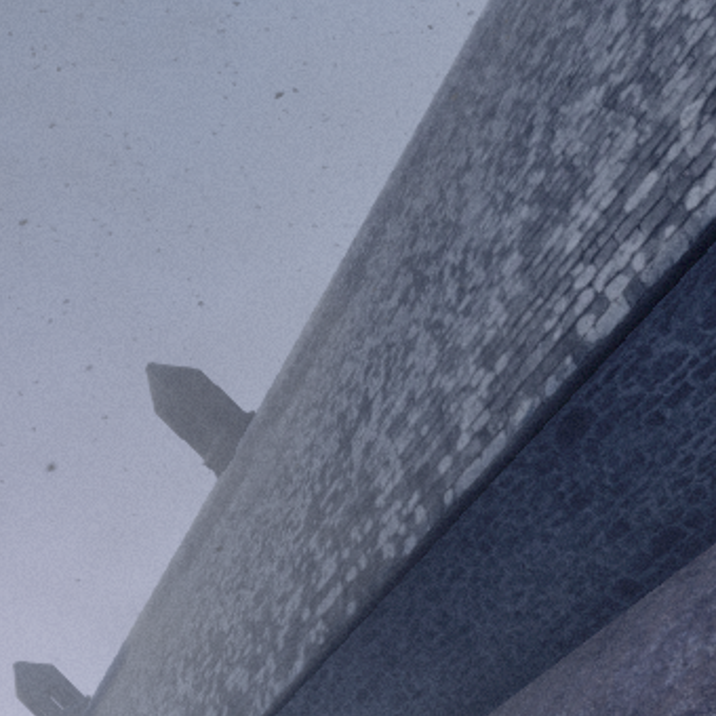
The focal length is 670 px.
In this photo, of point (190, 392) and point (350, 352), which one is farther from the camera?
point (190, 392)

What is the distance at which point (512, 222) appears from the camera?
1101cm

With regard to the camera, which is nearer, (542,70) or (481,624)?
(481,624)

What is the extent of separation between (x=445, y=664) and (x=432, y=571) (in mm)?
1845

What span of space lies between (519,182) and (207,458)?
14.3m

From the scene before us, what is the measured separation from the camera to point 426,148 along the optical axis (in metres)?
15.5

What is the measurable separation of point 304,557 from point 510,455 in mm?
6659

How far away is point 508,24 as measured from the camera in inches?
540

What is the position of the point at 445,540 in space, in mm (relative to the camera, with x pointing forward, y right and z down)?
(10290, 1389, 2913)

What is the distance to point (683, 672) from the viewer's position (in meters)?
6.04

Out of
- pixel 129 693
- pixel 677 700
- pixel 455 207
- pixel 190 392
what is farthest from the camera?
pixel 129 693

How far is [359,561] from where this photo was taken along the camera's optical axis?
11910 millimetres

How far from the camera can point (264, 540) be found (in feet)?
55.8

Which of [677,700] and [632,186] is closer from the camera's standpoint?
[677,700]

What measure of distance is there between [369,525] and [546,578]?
3.61 m

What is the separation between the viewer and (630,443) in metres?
8.45

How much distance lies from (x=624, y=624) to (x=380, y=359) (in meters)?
7.27

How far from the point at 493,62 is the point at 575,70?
10.6 ft

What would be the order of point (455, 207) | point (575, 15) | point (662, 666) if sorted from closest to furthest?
1. point (662, 666)
2. point (575, 15)
3. point (455, 207)

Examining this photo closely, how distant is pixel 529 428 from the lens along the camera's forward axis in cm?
895

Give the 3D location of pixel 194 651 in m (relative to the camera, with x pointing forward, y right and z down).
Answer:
(18.90, -4.70, 8.52)

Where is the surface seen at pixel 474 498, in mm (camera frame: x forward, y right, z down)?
(9646, 1735, 2094)

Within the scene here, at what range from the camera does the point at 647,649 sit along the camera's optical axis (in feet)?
23.7
